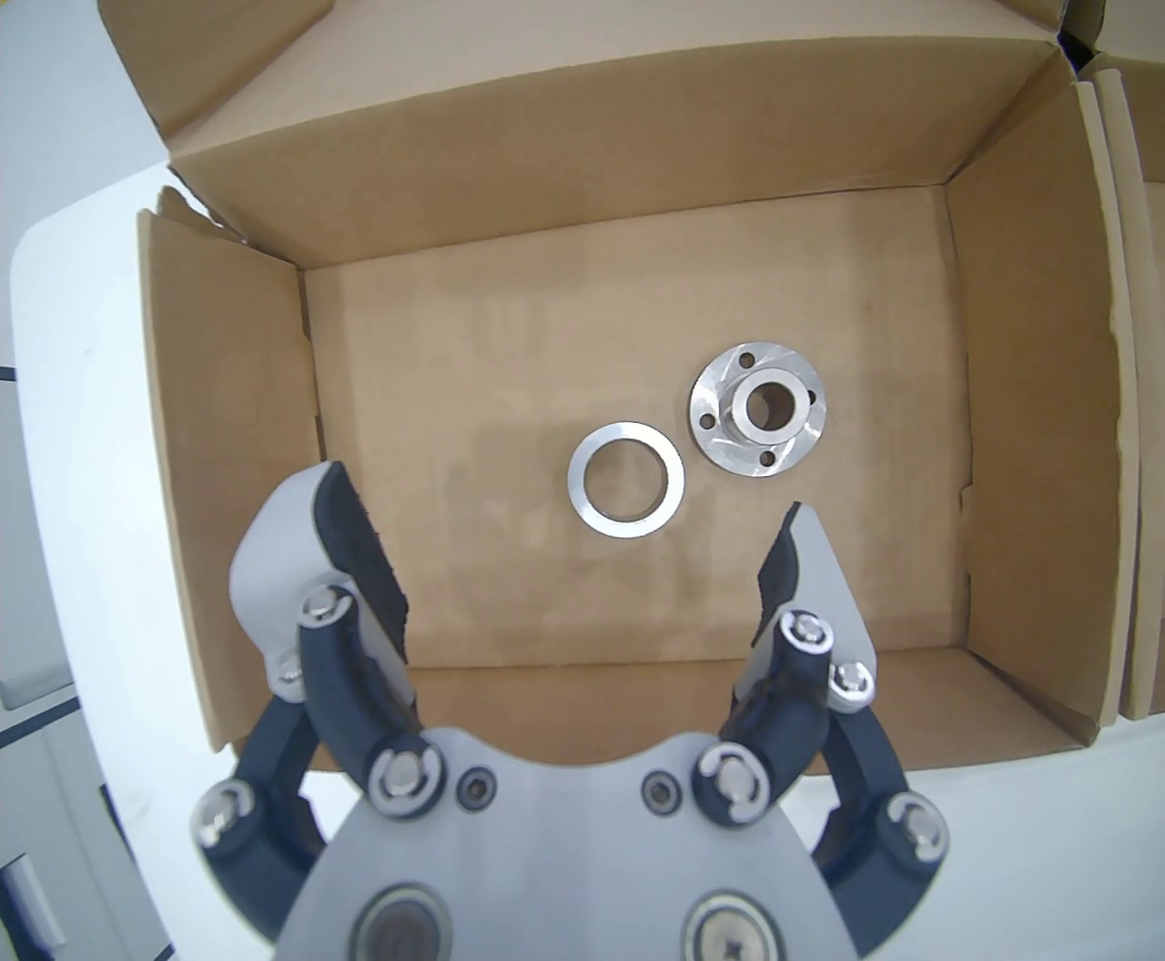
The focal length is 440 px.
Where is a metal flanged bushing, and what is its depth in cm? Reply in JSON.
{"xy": [766, 435], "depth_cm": 16.6}
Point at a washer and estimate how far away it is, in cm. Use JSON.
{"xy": [644, 435], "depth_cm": 17.9}
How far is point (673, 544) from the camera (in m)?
0.19
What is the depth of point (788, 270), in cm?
18.1
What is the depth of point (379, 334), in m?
0.20
